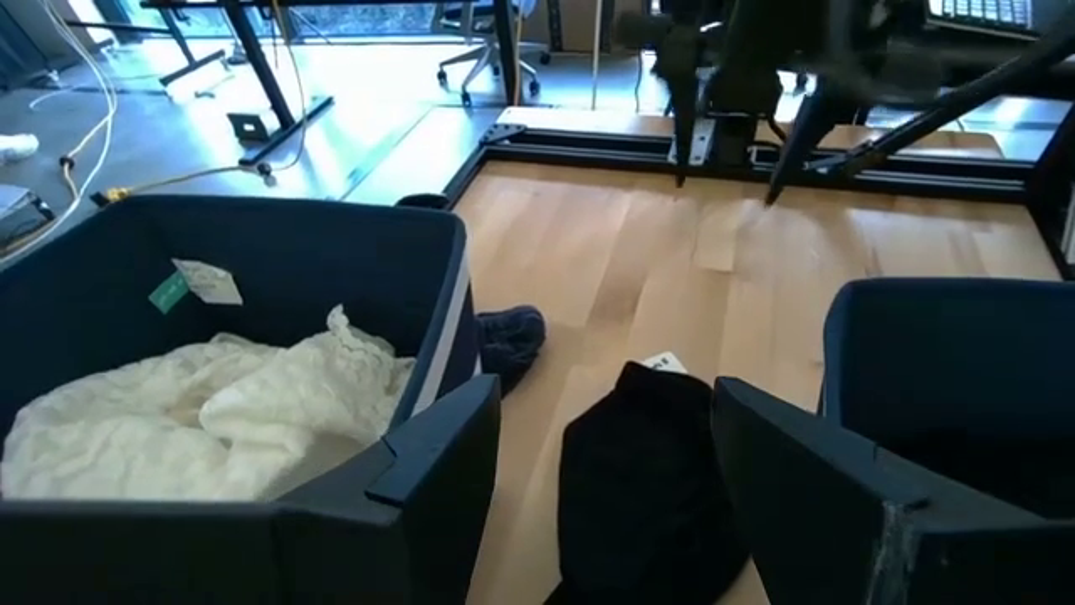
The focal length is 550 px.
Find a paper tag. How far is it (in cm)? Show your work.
Position in the image: (210, 283)
Edges: (182, 274), (241, 296)
Apparent size = sqrt((241 - 182)^2 + (296 - 274)^2) = 63 px
Actual size: about 4.9 cm
Depth = focal length * actual size / apparent size = 550 * 4.9 / 63 = 42.8 cm
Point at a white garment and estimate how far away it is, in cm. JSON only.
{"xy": [91, 444], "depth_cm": 30.1}
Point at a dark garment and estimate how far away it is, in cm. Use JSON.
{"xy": [650, 545], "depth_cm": 38.8}
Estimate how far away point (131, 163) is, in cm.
294.2
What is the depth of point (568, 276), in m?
0.664
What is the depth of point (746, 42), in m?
0.310
